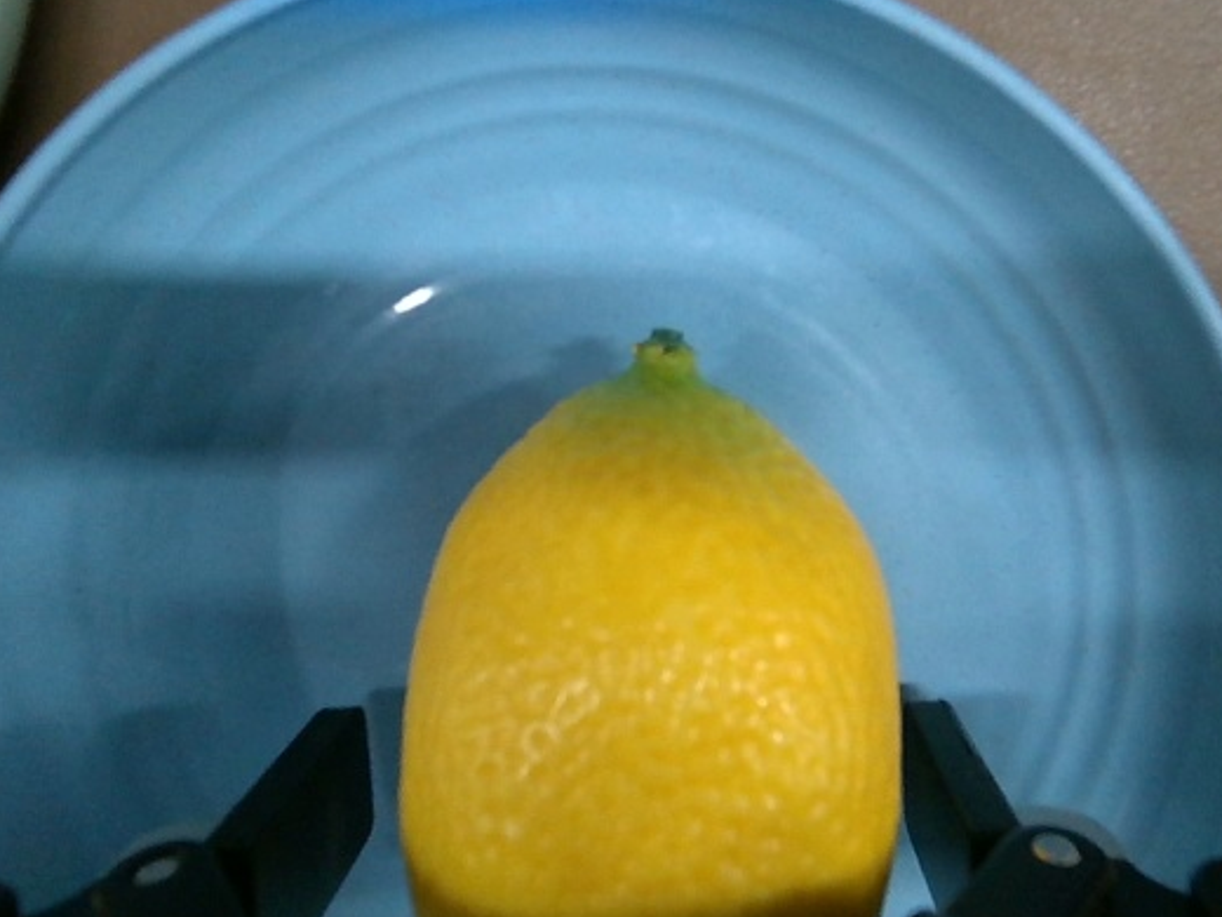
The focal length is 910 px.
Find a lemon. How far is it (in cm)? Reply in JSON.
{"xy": [649, 746], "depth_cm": 8.8}
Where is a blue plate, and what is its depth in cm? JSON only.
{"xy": [381, 210], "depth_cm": 13.2}
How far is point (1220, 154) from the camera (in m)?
0.14
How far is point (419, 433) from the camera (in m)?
0.14
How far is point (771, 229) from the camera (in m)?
0.13
